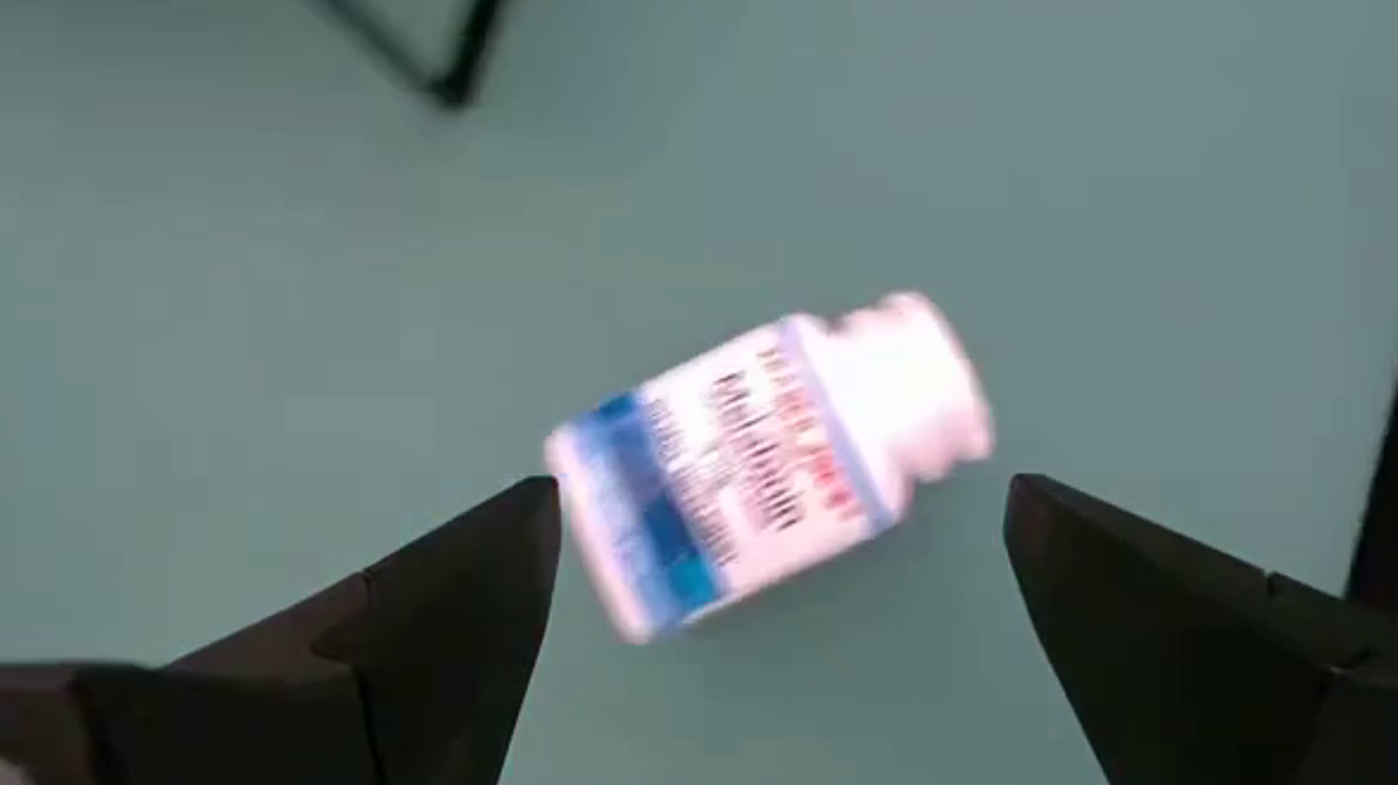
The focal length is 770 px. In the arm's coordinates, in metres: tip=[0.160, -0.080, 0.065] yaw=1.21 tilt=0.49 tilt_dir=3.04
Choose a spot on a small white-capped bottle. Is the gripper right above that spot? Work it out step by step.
Small white-capped bottle: pixel (747, 465)
Going straight down, the gripper lands at: (792, 488)
Error right in the image ≈ -0.009 m
Error up in the image ≈ 0.005 m
Image right, in the arm's axes = (cos(yaw), sin(yaw)) = (cos(1.21), sin(1.21)) = (0.353, 0.936)
Image up, in the arm's axes = (-sin(yaw), cos(yaw)) = (-0.936, 0.353)
Move = error right × image right + error up × image up = -0.009 × (0.353, 0.936) + 0.005 × (-0.936, 0.353) = (-0.008, -0.007) m
New position = tip + move = (0.160, -0.080) + (-0.008, -0.007) = (0.152, -0.087) m
Length of the move = √((-0.008)² + (-0.007)²) = 0.011 m
Lined up (within 0.02 m)? 0.011 < 0.02, so yes
